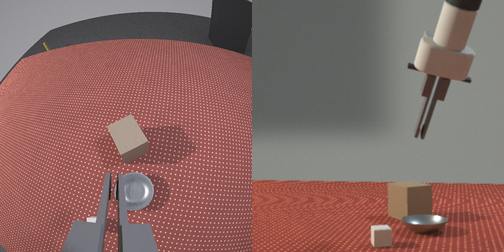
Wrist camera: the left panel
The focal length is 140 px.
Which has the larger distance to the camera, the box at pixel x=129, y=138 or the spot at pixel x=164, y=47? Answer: spot at pixel x=164, y=47
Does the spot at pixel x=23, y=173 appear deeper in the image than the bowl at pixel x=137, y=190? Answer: yes
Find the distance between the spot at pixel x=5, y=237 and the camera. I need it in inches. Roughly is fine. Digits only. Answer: 9
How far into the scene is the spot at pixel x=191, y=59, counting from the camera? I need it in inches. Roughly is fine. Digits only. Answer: 19
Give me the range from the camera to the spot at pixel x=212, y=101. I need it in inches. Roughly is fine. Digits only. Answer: 15
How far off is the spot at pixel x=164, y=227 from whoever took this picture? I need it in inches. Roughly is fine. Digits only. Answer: 10
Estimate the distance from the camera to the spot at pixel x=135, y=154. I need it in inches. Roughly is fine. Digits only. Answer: 12
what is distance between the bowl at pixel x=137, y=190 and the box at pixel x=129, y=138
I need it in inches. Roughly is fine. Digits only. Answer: 5
